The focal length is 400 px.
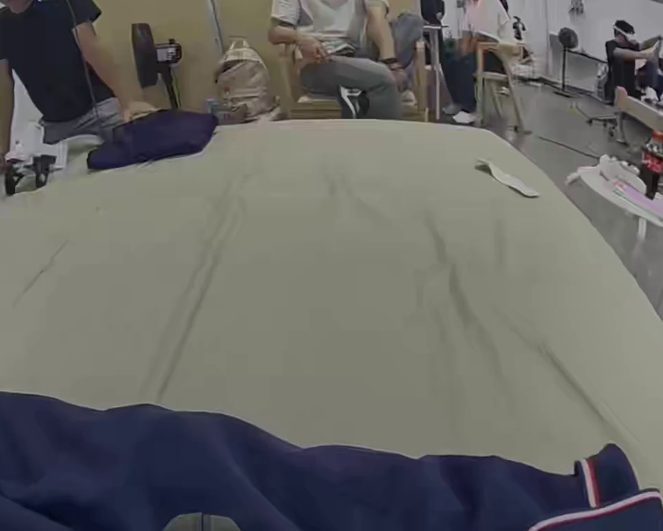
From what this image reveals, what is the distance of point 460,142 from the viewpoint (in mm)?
942

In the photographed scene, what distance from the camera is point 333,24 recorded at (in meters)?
1.53

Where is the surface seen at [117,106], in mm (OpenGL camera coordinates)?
(-713, 617, -1240)

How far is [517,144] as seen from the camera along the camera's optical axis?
110.74 inches

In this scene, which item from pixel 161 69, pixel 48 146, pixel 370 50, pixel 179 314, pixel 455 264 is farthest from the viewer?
pixel 161 69

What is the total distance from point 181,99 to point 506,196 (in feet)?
5.97

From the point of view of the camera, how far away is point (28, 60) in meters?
1.05

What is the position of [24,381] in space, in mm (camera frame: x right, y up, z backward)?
(-300, -106, -295)

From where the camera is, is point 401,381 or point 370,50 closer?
point 401,381

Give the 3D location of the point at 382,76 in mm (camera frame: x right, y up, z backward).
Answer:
(215, 660, -1340)

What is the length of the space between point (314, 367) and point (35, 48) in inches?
59.31

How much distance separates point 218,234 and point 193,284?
11.6 centimetres

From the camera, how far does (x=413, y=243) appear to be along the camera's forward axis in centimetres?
50.7

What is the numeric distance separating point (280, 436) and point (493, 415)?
0.568 ft

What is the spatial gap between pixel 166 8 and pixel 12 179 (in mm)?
1389

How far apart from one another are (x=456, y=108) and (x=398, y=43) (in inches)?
79.42

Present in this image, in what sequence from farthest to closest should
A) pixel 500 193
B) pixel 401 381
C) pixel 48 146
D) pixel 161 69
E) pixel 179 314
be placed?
pixel 161 69 > pixel 48 146 > pixel 500 193 > pixel 179 314 > pixel 401 381

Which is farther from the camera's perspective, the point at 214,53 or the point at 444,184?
the point at 214,53

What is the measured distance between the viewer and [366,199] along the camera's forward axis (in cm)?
61.6

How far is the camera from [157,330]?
36.3 centimetres

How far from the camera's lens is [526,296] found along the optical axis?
0.43 m

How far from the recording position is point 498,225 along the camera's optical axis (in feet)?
1.86

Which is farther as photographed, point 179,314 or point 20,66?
point 20,66
